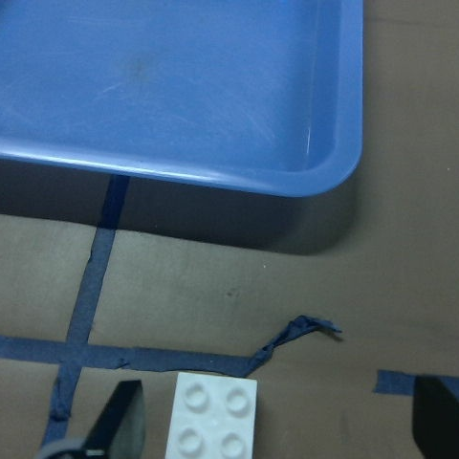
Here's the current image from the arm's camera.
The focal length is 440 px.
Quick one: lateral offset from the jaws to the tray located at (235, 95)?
Left: 1.7cm.
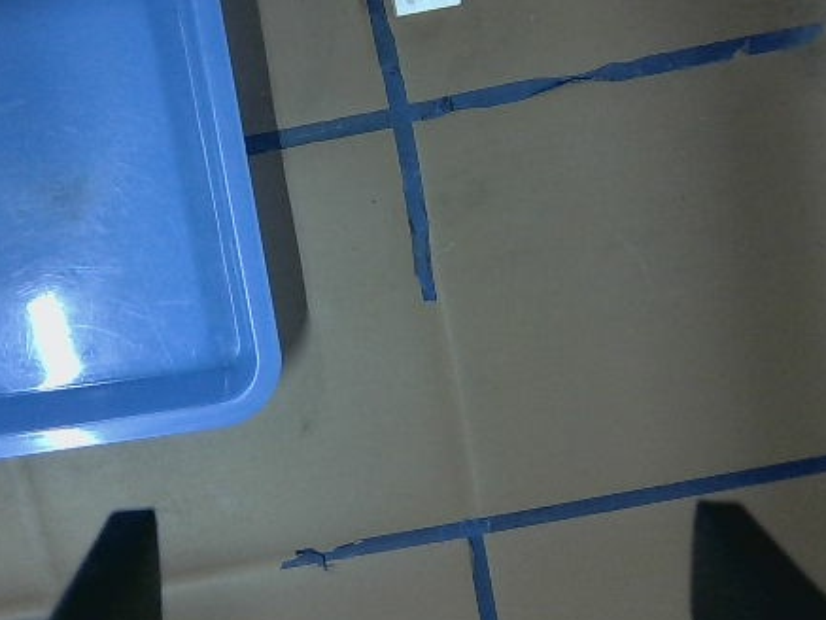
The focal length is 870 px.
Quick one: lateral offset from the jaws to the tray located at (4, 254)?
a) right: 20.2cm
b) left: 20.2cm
b)
